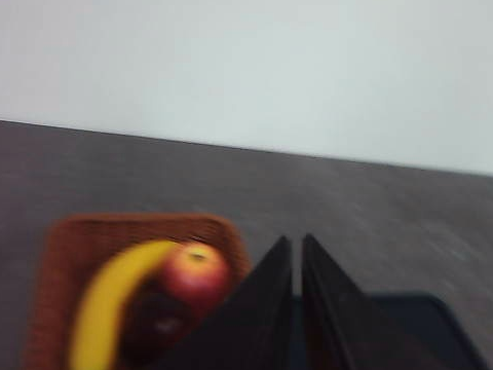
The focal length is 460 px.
the wicker basket at column 82, row 239 forward offset from fingertips along the approach axis (millimeters): 318
sideways alignment to the wicker basket at column 82, row 239 (millimeters): left 226
